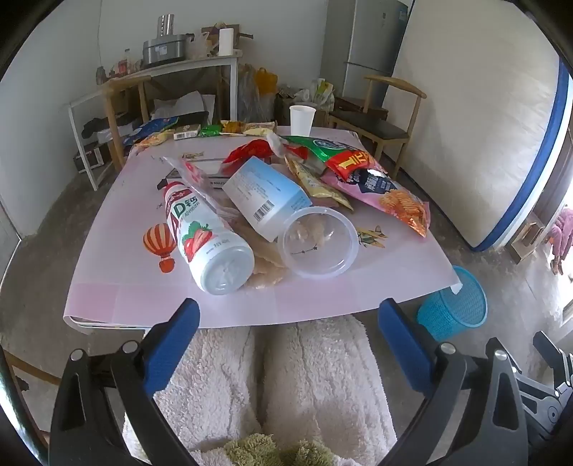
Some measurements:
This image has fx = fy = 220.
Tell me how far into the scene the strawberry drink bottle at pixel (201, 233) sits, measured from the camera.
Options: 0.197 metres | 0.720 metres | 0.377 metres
0.197 metres
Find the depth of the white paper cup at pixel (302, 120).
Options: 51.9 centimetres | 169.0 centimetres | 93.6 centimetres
51.9 centimetres
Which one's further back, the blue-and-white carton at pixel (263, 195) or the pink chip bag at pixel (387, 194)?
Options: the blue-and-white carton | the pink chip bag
the pink chip bag
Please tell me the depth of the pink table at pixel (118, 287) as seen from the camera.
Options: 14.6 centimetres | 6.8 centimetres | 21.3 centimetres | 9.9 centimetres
21.3 centimetres
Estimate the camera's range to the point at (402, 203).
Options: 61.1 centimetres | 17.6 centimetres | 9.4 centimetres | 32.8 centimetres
32.8 centimetres
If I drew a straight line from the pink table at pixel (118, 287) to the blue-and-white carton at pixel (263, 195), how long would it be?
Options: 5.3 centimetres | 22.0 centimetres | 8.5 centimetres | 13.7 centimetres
22.0 centimetres
